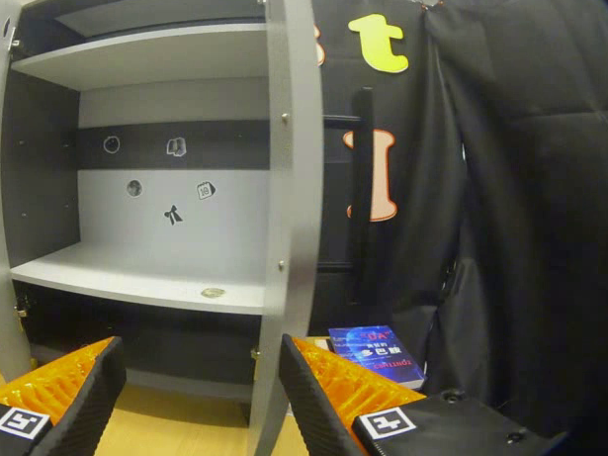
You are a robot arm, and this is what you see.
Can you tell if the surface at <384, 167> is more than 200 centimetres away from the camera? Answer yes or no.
No
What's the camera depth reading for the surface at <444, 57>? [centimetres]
The distance between the lens and the surface at <444, 57> is 69.4 centimetres.
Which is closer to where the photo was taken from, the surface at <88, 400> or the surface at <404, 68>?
Comparing the surface at <88, 400> and the surface at <404, 68>, the smaller distance from the camera belongs to the surface at <88, 400>.
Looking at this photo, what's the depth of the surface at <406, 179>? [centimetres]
Looking through the camera, the surface at <406, 179> is about 76.6 centimetres away.
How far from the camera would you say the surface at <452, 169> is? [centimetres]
The camera's distance to the surface at <452, 169> comes out to 74.9 centimetres.
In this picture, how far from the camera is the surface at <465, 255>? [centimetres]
The camera sees the surface at <465, 255> at a depth of 79.0 centimetres.
